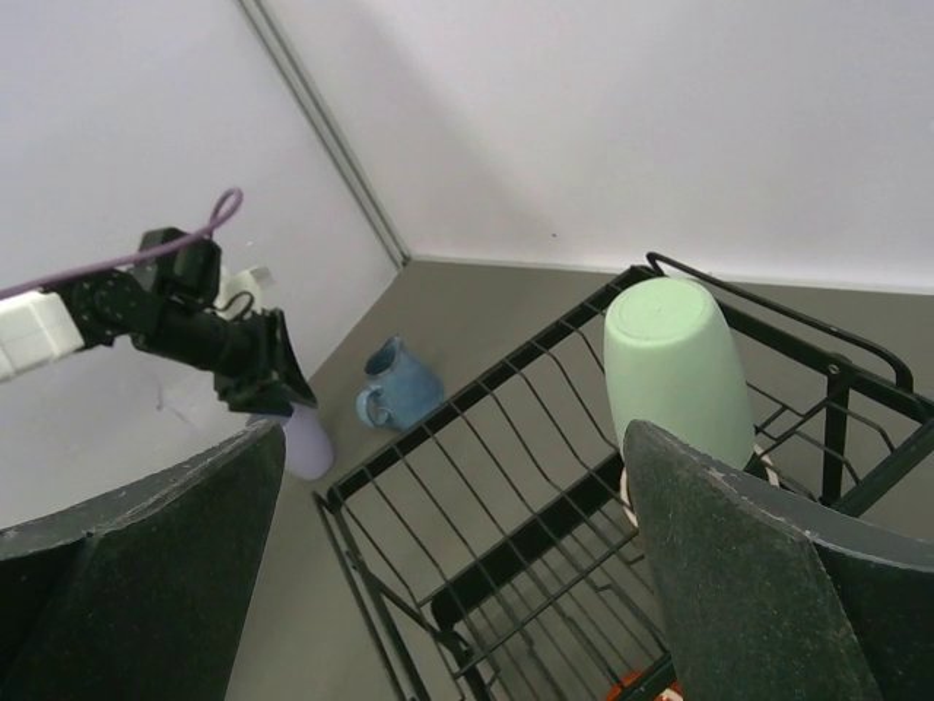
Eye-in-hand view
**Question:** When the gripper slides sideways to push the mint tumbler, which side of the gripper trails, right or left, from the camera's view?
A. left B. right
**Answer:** A. left

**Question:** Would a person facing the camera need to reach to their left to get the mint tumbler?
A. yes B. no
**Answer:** A. yes

